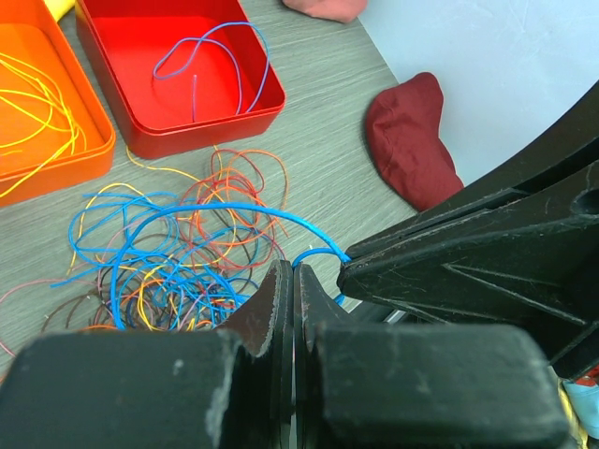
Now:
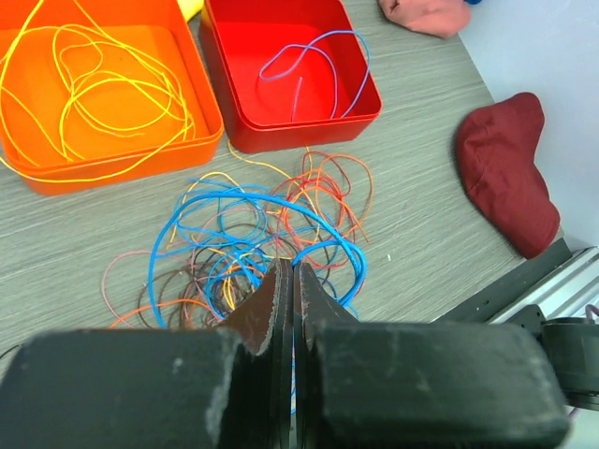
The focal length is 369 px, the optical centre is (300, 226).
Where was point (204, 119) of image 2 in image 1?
[95, 126]
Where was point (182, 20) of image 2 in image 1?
[51, 18]
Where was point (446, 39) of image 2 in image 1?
[347, 24]
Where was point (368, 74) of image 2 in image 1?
[268, 65]
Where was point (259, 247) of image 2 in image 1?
[174, 257]
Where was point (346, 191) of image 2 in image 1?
[260, 187]
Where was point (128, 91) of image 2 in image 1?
out of view
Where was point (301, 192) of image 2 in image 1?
[212, 194]
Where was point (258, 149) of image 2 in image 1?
[161, 153]
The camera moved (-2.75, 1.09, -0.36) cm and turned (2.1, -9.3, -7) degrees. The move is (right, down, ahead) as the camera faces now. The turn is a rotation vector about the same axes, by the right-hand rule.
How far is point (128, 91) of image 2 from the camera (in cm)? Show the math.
In image 1: out of view, so can't triangulate
Depth by eye ≈ 39.2 cm
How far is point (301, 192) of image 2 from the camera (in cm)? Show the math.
In image 1: (212, 194)
Lens distortion: small
Without the rotation = (212, 194) rotated by (-2.1, 9.3, 7) degrees = (277, 202)
Parallax in x = 277 − 301 = -24 px
Pixels from centre = 277 − 300 = -23 px
Depth = (focal length × move right − pixels from centre × move ahead) / parallax = (369 × (-2.75) − (-23) × (-0.36)) / (-24) = (-1014.75 − 8.28) / (-24) = -1023.03 / (-24) = 42.6 cm
